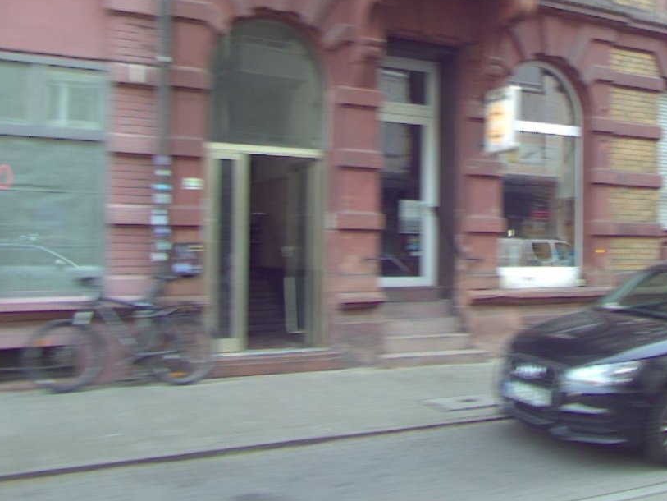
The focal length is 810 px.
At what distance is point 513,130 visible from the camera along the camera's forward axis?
11.3m

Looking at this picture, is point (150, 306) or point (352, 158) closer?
point (150, 306)

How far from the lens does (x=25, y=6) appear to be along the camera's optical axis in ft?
26.8

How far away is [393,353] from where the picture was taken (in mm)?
9225

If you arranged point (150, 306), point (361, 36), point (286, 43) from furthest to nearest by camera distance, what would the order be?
point (286, 43)
point (361, 36)
point (150, 306)

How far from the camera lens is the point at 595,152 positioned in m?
10.8

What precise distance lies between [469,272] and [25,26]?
556cm

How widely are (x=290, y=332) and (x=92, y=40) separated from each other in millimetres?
3872

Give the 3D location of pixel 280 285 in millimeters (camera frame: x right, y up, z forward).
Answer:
(-747, -490, 12055)

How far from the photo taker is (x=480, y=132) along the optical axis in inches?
396

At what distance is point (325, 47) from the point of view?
9.25 m

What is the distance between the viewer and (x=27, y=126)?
817cm

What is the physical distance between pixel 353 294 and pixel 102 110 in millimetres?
3238

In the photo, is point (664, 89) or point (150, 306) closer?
point (150, 306)

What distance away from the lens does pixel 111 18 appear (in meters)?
8.41

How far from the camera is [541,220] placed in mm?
11932

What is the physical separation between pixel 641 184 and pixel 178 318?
6.86m

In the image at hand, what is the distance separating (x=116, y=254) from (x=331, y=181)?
96.3 inches

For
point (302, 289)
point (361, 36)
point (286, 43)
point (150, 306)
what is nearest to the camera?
point (150, 306)

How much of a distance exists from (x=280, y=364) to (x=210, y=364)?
0.76 m

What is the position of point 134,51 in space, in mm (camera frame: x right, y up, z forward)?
(-1999, 1957, 8508)

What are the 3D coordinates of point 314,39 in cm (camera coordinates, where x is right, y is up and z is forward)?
(-19, 232, 925)

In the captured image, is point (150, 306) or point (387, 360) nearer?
point (150, 306)
